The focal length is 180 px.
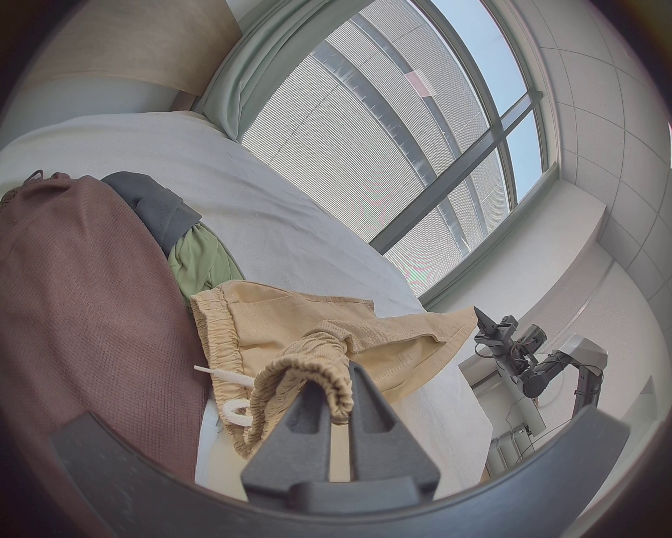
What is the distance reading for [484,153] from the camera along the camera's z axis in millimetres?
1035

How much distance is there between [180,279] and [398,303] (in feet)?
2.673

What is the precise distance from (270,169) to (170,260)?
86.2cm

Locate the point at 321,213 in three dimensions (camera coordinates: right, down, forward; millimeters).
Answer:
(-83, -298, 939)

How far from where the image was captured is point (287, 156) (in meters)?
0.957

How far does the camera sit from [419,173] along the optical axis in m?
1.227

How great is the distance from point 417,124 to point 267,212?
1188 mm

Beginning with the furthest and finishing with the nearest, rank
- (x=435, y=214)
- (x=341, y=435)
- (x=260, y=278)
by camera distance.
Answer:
(x=435, y=214), (x=260, y=278), (x=341, y=435)

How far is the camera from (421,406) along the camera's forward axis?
354mm

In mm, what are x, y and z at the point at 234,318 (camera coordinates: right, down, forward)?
(-102, 49, 164)

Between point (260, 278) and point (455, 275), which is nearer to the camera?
point (260, 278)

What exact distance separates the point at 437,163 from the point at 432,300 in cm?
142.4

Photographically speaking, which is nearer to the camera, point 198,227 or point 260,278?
point 198,227

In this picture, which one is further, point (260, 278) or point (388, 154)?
point (388, 154)

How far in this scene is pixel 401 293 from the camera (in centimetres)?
103.7

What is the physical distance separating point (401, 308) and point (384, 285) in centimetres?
13.2

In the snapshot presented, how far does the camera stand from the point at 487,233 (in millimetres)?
1662

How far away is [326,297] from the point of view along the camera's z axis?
14.84 inches

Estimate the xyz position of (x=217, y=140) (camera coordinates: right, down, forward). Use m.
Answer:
(-0.476, -0.515, 0.544)

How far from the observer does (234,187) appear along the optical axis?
0.406 meters

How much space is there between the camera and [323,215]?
968 mm

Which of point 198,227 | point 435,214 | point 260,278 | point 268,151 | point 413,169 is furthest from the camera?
point 435,214

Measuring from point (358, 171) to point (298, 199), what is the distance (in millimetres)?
572
